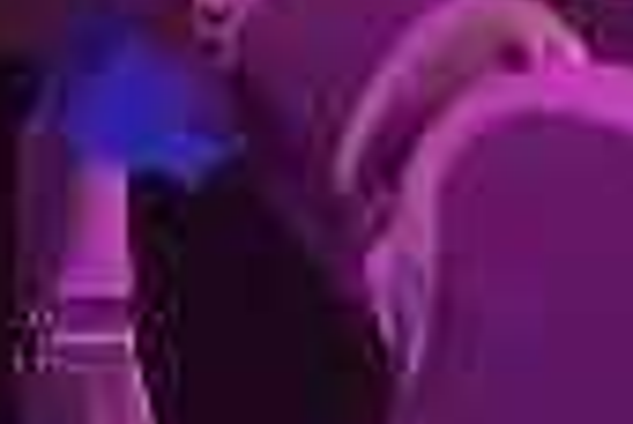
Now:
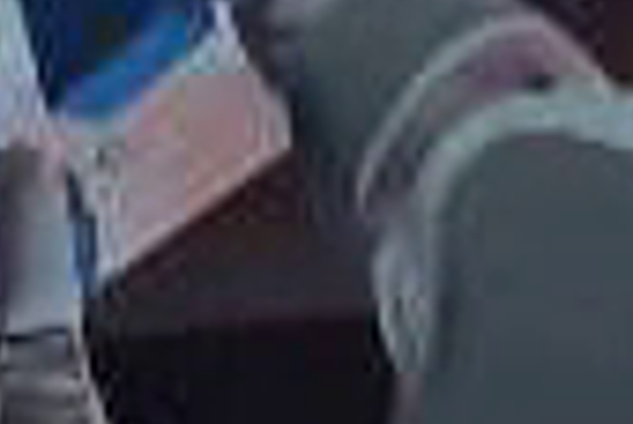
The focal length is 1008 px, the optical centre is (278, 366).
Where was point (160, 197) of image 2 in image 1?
out of view
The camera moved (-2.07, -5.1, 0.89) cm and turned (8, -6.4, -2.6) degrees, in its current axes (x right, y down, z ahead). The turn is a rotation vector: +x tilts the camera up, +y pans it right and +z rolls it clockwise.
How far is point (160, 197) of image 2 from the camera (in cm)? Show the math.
In image 1: out of view, so can't triangulate
Depth ~ 30.5 cm
